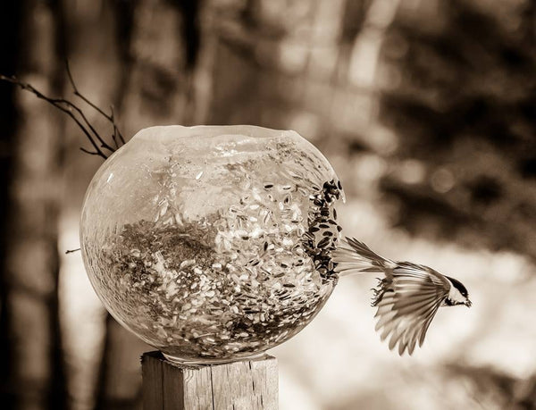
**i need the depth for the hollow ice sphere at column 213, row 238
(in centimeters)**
82.8

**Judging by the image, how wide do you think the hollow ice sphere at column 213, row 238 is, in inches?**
8.5

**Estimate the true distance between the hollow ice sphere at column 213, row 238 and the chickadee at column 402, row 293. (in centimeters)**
16.5

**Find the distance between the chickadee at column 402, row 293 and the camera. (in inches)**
33.1

